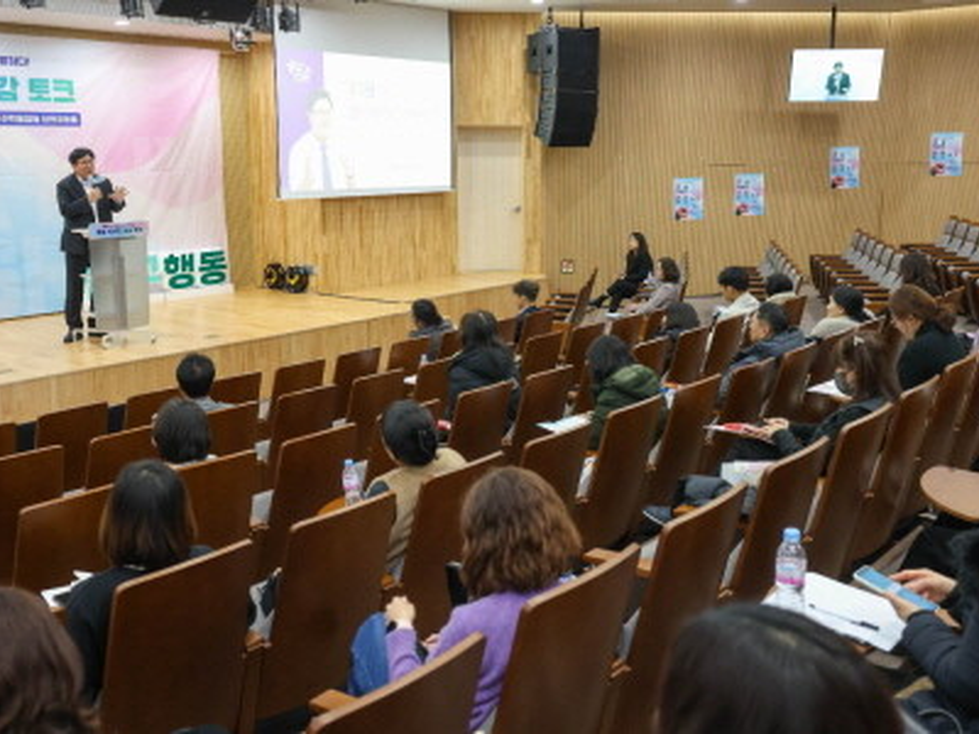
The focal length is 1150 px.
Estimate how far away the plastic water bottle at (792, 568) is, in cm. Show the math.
Edge pixels: (794, 527), (787, 607)
Physical span: about 22.0 cm
Apparent span = sqrt((794 - 787)^2 + (607 - 527)^2) = 80 px
Depth = focal length * physical span / apparent span = 1150 * 22.0 / 80 = 316.2 cm
